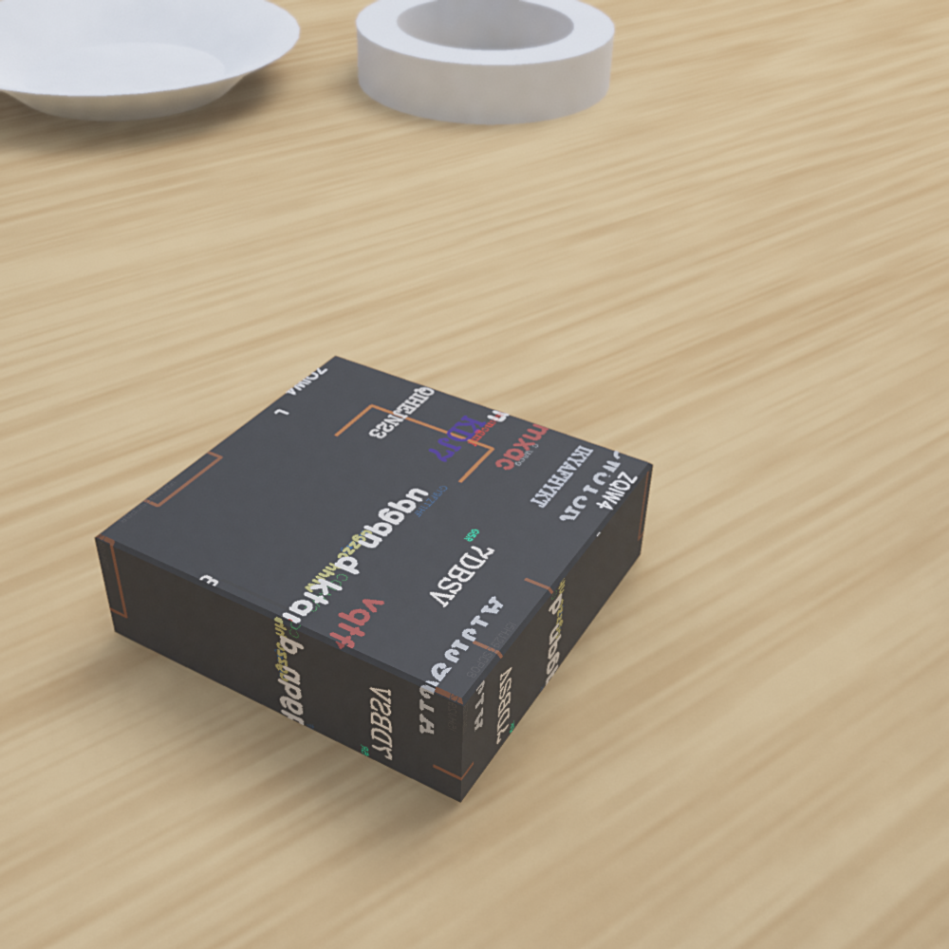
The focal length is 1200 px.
Operator: Seen from the camera, which is farther off, the plate at x=134, y=53 or the box at x=381, y=565? Use a full sentence.
Robot: When the plate at x=134, y=53 and the box at x=381, y=565 are compared by camera distance, the farther is the plate.
Operator: If I drew a straight line from the box at x=381, y=565 to the plate at x=134, y=53, how long would it be, in m? A rough figure will do. Use a full sentence.
Robot: The box at x=381, y=565 and the plate at x=134, y=53 sit about 0.39 m from each other.
Operator: Estimate depth: the surface at x=604, y=871. [m] A rough figure will do. Use a full sentence.
Robot: In this image, the depth of the surface at x=604, y=871 is roughly 0.20 m.
Operator: Tell me which of the surface at x=50, y=686 and the surface at x=370, y=118 is more distant from the lens. Use a full sentence.
Robot: Ranking the surface at x=50, y=686 and the surface at x=370, y=118 by depth, the farther comes out as the surface at x=370, y=118.
Operator: Check whether the surface at x=553, y=92 lies at a greater depth than the surface at x=514, y=555.
Robot: yep
